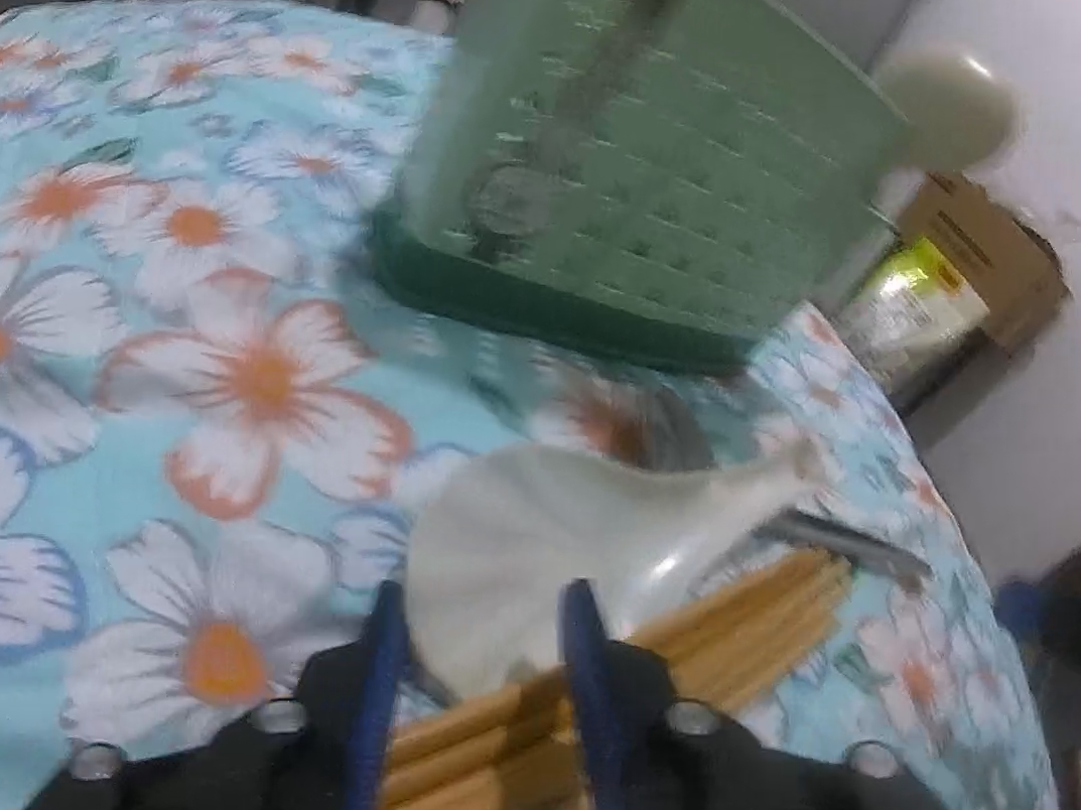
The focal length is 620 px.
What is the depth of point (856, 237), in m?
0.198
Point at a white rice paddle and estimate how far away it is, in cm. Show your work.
Position in the image: (526, 542)
Endpoints: (574, 449), (642, 625)
Apparent size = sqrt((642 - 574)^2 + (625 - 449)^2) = 189 px
True size: about 4.7 cm
Depth = focal length * true size / apparent size = 620 * 4.7 / 189 = 15.4 cm
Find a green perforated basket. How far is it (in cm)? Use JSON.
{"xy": [637, 179], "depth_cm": 16.7}
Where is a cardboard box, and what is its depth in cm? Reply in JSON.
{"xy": [969, 260], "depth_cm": 115.7}
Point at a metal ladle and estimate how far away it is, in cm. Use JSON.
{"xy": [848, 537], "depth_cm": 21.1}
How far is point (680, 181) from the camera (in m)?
0.168
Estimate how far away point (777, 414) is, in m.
0.248
